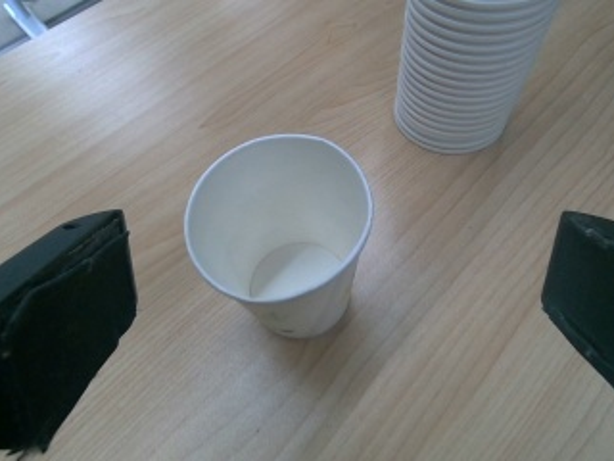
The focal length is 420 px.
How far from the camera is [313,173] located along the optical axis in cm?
18.8

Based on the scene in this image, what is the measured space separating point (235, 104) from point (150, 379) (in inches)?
7.57

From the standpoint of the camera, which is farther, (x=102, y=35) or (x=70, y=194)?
(x=102, y=35)

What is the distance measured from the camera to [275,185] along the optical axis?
0.196 metres

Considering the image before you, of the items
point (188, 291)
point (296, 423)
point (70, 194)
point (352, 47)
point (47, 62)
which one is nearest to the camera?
point (296, 423)

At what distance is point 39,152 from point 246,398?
0.233m

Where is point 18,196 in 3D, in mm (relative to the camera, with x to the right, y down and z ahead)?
(-192, -22, 278)

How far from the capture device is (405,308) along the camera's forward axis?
21.4 cm

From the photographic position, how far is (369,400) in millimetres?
193

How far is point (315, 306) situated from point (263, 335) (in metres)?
0.065

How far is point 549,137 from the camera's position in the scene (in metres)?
0.260

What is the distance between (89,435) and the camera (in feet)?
0.648

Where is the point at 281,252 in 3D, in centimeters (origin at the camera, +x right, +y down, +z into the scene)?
(-1.4, 1.2, 23.6)

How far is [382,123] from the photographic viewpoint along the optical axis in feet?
0.918

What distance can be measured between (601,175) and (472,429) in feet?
0.551

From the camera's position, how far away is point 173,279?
235 millimetres

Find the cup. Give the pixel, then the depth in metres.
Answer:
[283,233], 0.231 metres

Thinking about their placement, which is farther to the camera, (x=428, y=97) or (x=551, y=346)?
(x=428, y=97)
